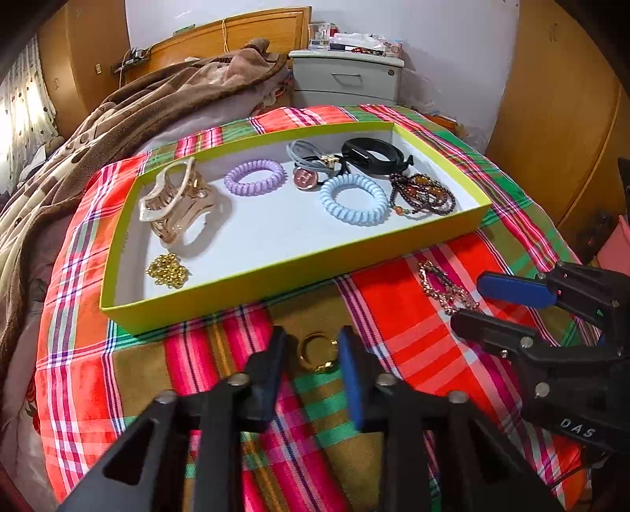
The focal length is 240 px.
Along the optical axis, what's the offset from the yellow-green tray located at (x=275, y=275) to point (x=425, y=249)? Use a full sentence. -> The range offset of point (x=425, y=249) beyond the yellow-green tray located at (x=275, y=275) is 4.1 centimeters.
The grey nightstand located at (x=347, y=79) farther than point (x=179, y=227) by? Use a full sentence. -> The extra depth of the grey nightstand located at (x=347, y=79) over point (x=179, y=227) is 49.8 centimeters.
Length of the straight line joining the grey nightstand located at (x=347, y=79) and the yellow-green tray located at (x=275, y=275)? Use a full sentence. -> Measured point to point, the grey nightstand located at (x=347, y=79) and the yellow-green tray located at (x=275, y=275) are 86.6 centimeters apart.
